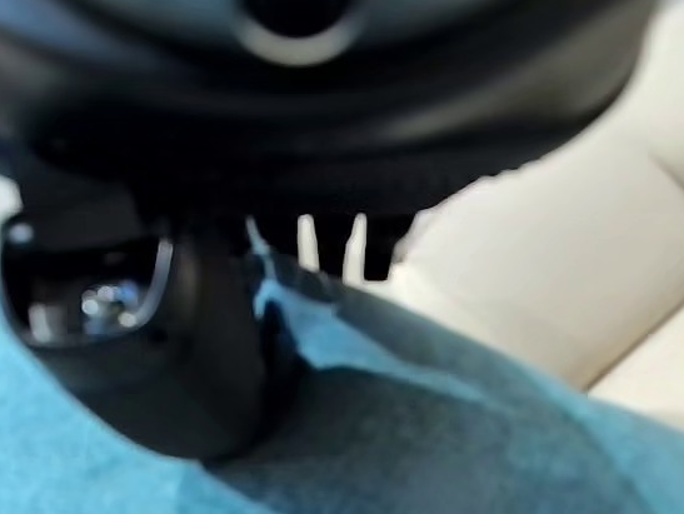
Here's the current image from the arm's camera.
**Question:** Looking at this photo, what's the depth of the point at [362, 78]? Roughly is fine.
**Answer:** 5 cm.

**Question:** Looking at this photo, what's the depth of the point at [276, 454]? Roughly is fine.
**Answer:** 9 cm.

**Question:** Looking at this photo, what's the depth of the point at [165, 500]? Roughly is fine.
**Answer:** 9 cm.

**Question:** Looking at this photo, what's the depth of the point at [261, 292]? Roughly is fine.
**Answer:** 11 cm.

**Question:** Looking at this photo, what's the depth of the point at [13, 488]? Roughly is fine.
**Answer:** 9 cm.

